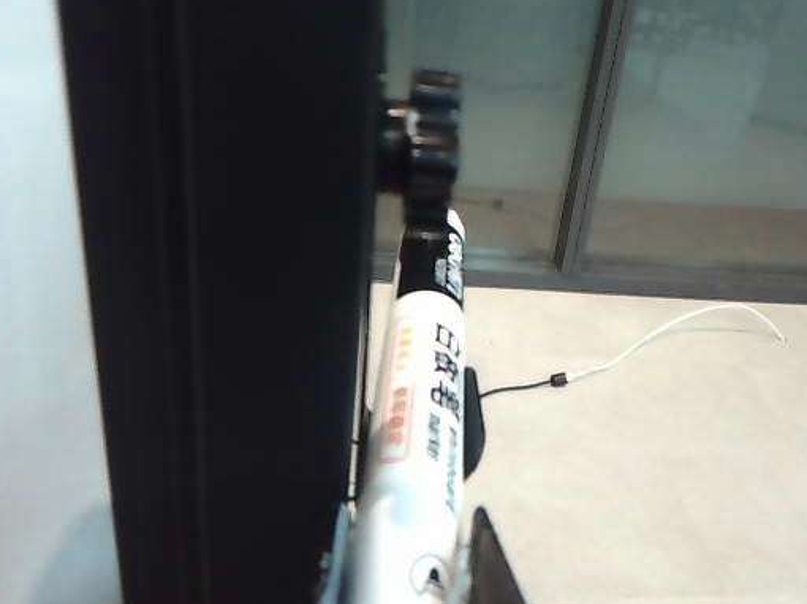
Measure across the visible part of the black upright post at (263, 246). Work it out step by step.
Actual size ≈ 3.6 cm
Edge pixels: (84, 246), (371, 246)
Size in the image = 371 - 84 = 287 px
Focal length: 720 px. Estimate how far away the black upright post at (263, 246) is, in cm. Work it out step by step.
Distance from the camera = focal length * actual size / size in the image = 720 * 3.6 / 287 = 9.0 cm
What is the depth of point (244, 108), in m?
0.076
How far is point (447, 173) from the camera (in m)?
0.094
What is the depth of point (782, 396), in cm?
150.5
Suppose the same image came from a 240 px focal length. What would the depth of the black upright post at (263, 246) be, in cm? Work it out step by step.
Distance from the camera = focal length * actual size / size in the image = 240 * 3.6 / 287 = 3.0 cm
